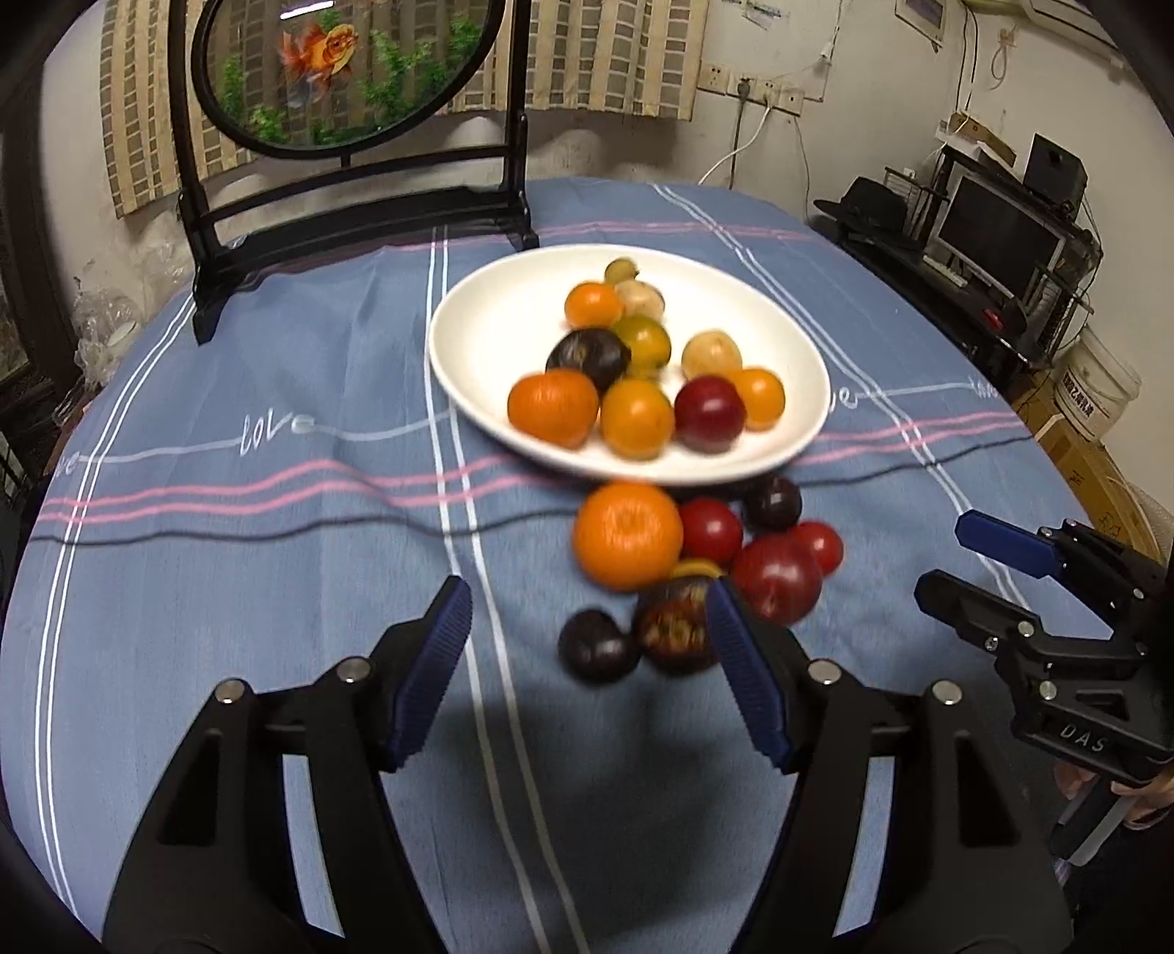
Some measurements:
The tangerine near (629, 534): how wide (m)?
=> 0.044 meters.
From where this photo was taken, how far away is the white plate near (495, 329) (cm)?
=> 29.2 centimeters.
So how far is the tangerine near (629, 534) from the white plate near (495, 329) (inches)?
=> 7.3 inches.
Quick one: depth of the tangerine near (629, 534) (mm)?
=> 173 millimeters.
